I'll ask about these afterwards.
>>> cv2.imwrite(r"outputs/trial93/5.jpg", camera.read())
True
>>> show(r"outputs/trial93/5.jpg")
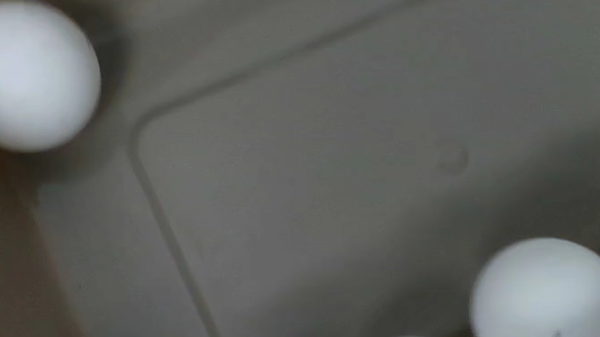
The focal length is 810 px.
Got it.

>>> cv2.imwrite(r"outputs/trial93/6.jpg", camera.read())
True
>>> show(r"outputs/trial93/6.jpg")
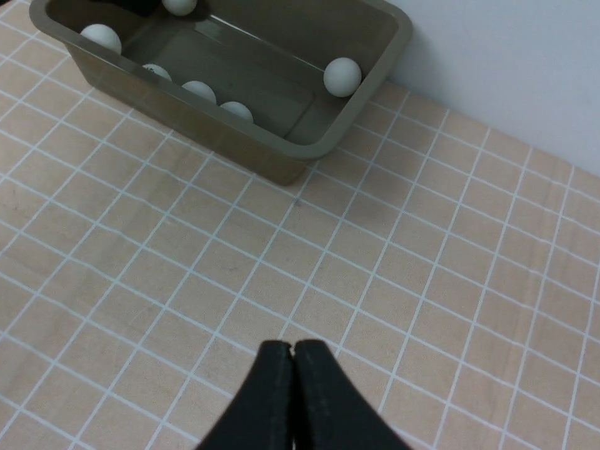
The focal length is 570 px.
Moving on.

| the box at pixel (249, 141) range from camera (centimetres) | 48.6 |
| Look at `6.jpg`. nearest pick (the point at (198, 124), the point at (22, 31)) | point at (198, 124) |
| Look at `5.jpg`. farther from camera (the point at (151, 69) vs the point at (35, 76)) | point at (151, 69) |
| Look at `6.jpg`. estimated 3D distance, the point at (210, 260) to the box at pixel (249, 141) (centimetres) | 10.9 |
